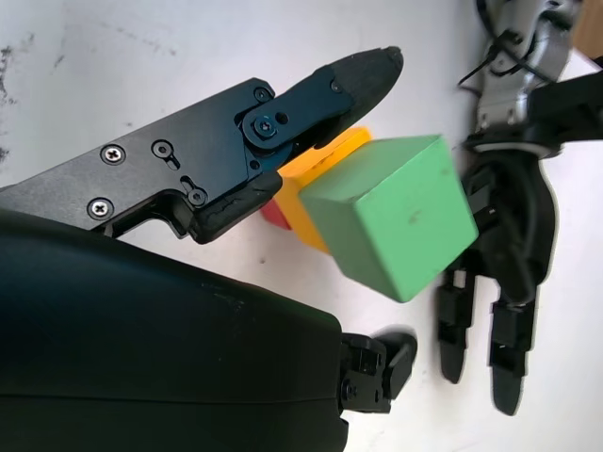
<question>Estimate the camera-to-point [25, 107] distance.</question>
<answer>~20 cm.</answer>
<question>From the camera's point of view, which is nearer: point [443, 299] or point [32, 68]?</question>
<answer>Point [32, 68].</answer>
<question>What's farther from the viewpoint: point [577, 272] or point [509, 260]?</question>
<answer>Point [577, 272].</answer>
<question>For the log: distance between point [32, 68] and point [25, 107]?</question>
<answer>~2 cm.</answer>
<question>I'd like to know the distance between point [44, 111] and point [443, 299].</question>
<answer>~32 cm.</answer>
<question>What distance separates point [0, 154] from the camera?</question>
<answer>~19 cm.</answer>
